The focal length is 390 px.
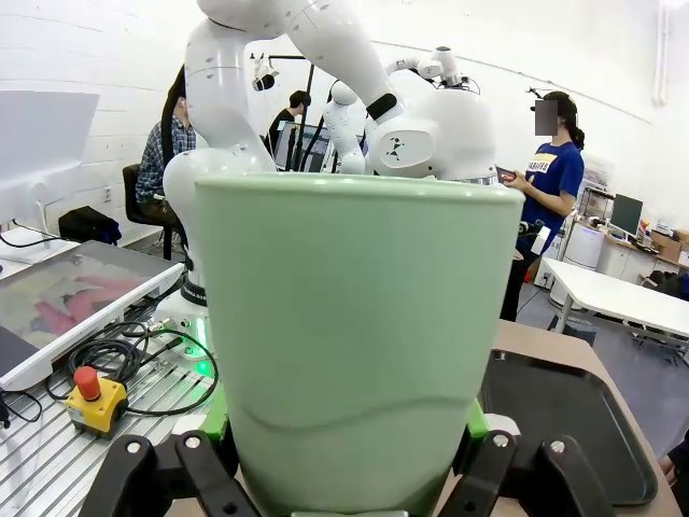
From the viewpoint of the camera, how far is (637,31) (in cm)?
359.9

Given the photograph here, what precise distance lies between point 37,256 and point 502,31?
17.801 ft

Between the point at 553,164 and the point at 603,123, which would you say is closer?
the point at 553,164

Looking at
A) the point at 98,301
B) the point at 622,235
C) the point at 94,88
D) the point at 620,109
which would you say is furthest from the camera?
the point at 620,109

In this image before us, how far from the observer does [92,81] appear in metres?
2.15

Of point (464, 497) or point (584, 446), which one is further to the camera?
point (584, 446)

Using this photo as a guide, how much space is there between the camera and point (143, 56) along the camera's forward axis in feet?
8.49

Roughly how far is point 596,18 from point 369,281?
6.11 m

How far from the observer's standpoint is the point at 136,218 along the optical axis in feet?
7.32

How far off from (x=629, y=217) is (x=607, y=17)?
3.09 m

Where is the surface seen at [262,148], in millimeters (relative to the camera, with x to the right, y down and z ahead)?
(-155, -222, 686)

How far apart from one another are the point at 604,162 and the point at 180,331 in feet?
17.98

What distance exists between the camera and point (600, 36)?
382.6 cm

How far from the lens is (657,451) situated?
1.58m

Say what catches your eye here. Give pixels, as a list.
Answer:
- tumbler (355, 324)

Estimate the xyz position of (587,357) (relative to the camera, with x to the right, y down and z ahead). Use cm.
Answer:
(51.8, 19.0, 71.1)

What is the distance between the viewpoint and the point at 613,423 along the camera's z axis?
1.596 ft

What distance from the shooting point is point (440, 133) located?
1.605 feet
